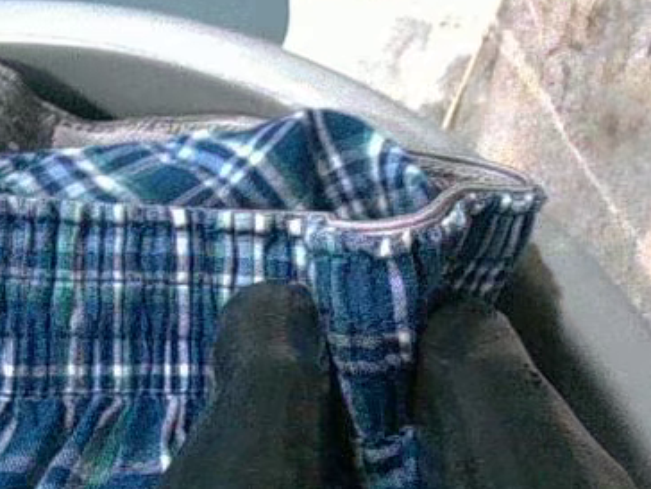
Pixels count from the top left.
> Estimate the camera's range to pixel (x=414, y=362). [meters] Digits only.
0.08
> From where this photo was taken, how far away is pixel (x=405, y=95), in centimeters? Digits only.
79
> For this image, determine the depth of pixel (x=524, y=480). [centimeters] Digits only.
6
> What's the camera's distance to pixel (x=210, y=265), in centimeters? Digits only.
11
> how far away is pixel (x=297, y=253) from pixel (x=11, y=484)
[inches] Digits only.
2
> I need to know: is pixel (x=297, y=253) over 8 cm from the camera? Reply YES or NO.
YES
